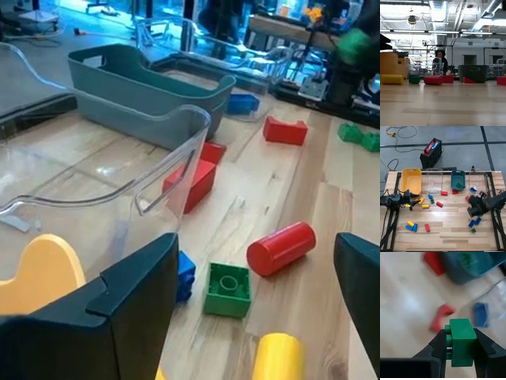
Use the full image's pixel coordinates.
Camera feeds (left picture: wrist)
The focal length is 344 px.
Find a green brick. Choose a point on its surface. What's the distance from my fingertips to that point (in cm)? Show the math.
Where the fingertips would meet: at (255, 253), depth ≈ 11.0 cm
Green brick: at (228, 289), depth ≈ 24.1 cm
Forward = object depth − fingertip depth = 24.1 − 11.0 = 13.1 cm
Right of the fingertips ≈ -0.7 cm
Down from the fingertips ≈ 4.8 cm
Straight-line distance = √(forward² + right² + down²) = √(13.1² + (-0.7)² + 4.8²) = 14.0 cm
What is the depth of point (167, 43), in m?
0.70
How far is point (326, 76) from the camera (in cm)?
71.4
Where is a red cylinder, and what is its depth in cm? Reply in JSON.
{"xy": [281, 246], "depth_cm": 28.2}
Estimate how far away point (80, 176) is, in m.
0.35
